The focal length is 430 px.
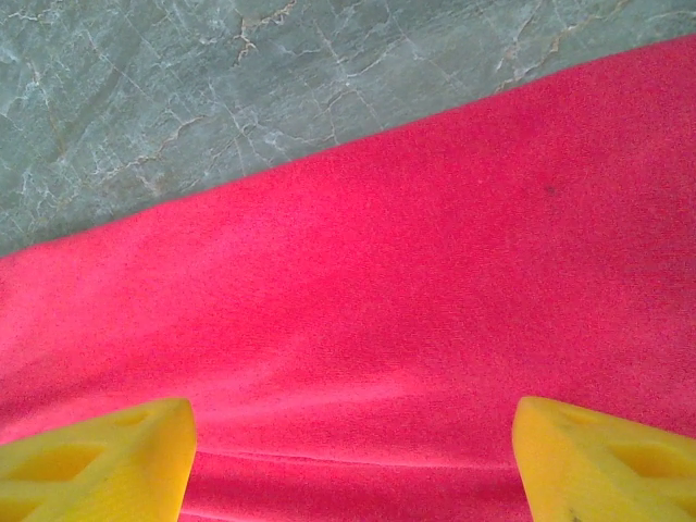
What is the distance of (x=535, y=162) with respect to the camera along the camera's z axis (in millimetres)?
128

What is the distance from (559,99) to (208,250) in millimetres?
140

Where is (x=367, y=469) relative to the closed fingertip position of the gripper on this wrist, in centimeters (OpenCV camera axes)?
(0.6, 5.2, 8.0)

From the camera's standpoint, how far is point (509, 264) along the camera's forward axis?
0.450 ft

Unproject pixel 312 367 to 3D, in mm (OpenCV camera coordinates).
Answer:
(-15, 42, 164)

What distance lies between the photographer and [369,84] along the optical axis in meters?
0.141

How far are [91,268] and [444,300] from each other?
16.7cm

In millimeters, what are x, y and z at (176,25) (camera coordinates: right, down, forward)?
(-66, -87, 159)

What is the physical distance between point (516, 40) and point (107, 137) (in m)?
0.166

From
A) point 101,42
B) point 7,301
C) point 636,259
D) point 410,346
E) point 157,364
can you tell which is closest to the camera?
point 636,259

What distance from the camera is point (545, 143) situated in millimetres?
127

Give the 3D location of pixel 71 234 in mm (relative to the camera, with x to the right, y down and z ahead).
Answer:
(-138, -11, 207)

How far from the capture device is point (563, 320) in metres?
0.135

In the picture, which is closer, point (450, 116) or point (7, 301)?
point (450, 116)

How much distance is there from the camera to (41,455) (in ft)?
0.226

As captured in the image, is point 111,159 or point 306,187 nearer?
point 306,187

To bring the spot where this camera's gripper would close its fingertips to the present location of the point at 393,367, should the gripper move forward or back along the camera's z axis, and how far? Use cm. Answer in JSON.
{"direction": "forward", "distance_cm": 6.0}

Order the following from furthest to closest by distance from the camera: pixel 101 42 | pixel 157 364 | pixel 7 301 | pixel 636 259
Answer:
pixel 7 301, pixel 157 364, pixel 101 42, pixel 636 259

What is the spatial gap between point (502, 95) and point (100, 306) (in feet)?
0.651

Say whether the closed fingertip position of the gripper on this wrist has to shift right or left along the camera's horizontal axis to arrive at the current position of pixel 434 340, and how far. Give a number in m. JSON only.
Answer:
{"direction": "right", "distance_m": 0.028}

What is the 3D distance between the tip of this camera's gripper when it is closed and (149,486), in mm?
41

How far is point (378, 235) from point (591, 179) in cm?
6.8

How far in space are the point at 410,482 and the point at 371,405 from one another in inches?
1.45

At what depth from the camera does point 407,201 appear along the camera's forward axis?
14.4 cm

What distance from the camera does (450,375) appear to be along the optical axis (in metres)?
0.148

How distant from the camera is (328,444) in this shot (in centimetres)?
17.0

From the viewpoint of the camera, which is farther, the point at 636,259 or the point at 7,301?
the point at 7,301
